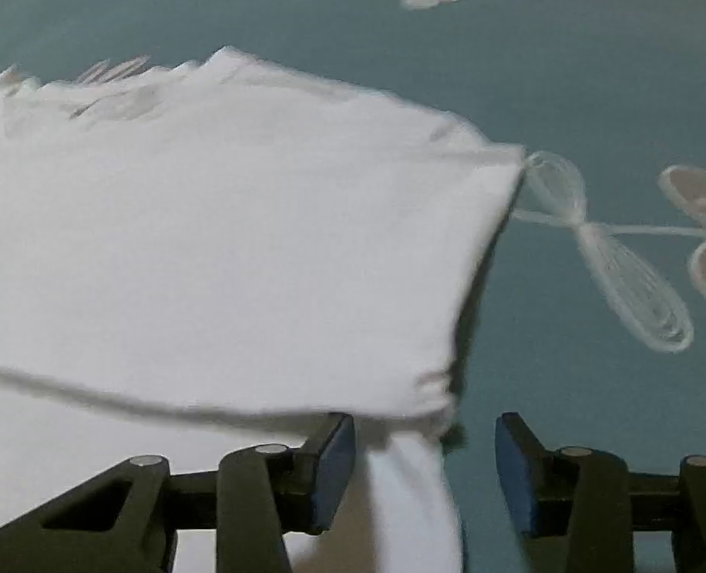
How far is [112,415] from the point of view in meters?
0.172

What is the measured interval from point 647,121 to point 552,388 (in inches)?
8.43

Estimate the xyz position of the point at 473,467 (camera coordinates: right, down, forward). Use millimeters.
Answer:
(35, 54, 162)

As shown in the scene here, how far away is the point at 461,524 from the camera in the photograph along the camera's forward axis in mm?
148

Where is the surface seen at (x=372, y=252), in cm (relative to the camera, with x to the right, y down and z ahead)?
(0.7, -1.2, 21.3)

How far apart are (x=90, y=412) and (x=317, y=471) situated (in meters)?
0.109

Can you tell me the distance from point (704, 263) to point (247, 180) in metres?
0.207

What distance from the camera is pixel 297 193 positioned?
0.787ft

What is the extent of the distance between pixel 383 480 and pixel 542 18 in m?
0.391

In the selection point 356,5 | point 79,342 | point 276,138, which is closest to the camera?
point 79,342

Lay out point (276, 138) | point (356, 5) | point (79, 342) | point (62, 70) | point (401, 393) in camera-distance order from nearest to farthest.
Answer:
1. point (401, 393)
2. point (79, 342)
3. point (276, 138)
4. point (62, 70)
5. point (356, 5)

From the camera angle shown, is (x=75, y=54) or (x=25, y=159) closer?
(x=25, y=159)

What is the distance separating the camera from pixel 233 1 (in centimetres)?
42.5

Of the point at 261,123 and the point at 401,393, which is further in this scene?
the point at 261,123

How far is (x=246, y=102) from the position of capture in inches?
11.55

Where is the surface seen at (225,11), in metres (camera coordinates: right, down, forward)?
(-0.106, -0.215, 0.409)

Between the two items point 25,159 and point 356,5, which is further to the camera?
point 356,5

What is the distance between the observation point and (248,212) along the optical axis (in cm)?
23.3

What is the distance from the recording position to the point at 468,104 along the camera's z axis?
0.306 meters

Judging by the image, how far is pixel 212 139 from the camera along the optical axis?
0.895 feet

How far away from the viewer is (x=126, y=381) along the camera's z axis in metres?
0.178

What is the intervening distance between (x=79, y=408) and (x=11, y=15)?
50.9 centimetres

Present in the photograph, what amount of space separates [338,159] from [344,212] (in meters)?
0.038
